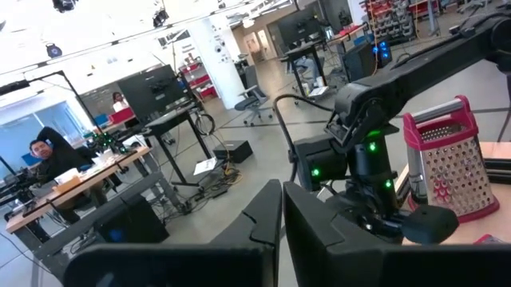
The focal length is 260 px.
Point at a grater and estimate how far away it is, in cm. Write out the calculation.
Position in the image: (449, 182)
Opposite edges: (430, 108), (462, 222)
Apparent size = sqrt((462 - 430)^2 + (222 - 108)^2) = 118 px
True size: about 24.3 cm
Distance from the camera = focal length * true size / apparent size = 260 * 24.3 / 118 = 53.5 cm
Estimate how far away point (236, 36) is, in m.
5.68
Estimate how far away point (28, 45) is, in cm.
396.6
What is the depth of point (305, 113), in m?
4.11
